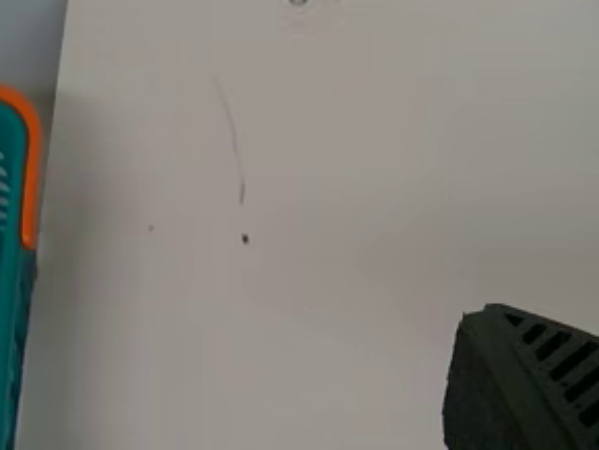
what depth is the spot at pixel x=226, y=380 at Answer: Estimated at 0.456 meters.
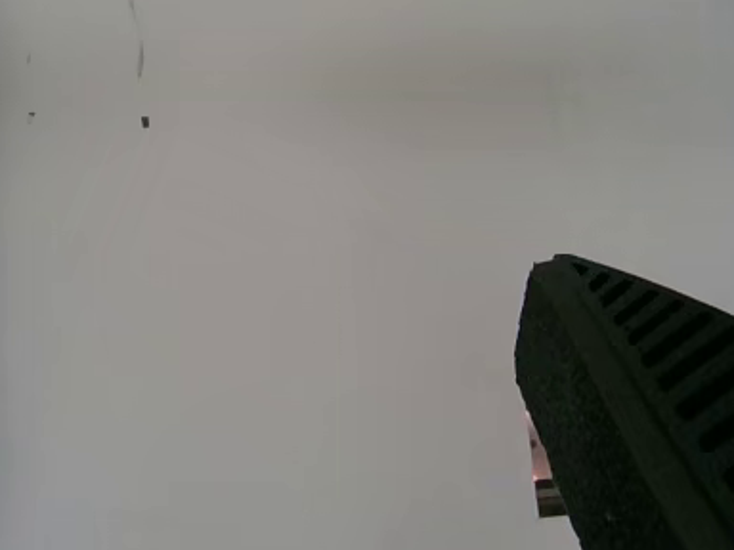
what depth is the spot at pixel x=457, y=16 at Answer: Estimated at 0.431 meters.
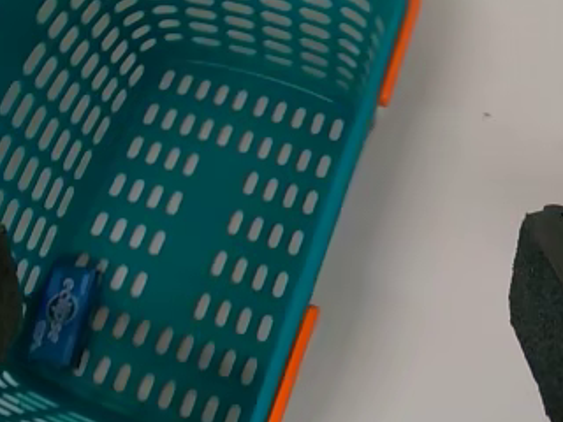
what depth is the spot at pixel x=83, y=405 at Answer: Estimated at 0.539 meters.
